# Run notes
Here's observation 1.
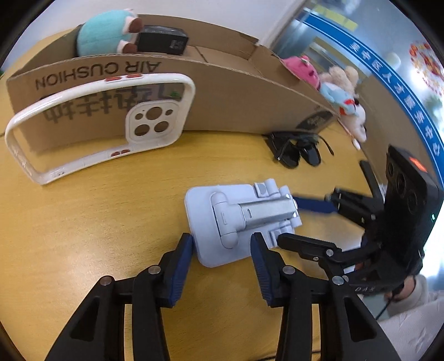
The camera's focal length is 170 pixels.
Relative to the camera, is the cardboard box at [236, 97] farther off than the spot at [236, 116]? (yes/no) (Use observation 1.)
no

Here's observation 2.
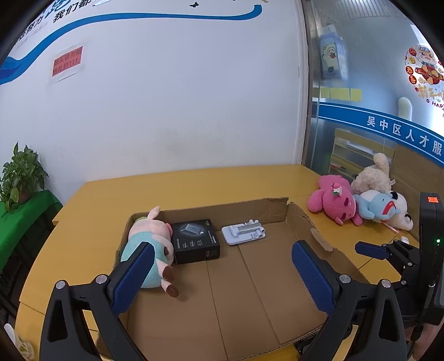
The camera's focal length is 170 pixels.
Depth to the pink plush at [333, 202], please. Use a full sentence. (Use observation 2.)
The pink plush at [333, 202] lies at roughly 47.5 centimeters from the camera.

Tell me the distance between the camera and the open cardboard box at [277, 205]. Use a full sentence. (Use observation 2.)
The distance between the lens and the open cardboard box at [277, 205] is 47.8 centimeters.

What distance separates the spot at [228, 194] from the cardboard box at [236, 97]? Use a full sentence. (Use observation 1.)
The spot at [228, 194] and the cardboard box at [236, 97] are 8.9 centimeters apart.

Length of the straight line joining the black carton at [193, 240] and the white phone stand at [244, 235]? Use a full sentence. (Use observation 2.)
The actual distance between the black carton at [193, 240] and the white phone stand at [244, 235] is close to 13.5 centimeters.

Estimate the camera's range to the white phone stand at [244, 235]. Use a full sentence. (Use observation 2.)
From where the picture was taken, the white phone stand at [244, 235] is about 42.4 centimeters away.

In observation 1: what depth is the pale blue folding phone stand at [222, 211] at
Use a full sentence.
The pale blue folding phone stand at [222, 211] lies at roughly 12.4 centimeters from the camera.

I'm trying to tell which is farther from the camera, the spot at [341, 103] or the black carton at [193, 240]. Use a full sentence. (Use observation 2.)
Comparing how far the spot at [341, 103] and the black carton at [193, 240] are from the camera, the farther is the spot at [341, 103].

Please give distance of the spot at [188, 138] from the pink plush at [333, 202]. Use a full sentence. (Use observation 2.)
A string stretched from the spot at [188, 138] to the pink plush at [333, 202] would measure 71.1 centimeters.

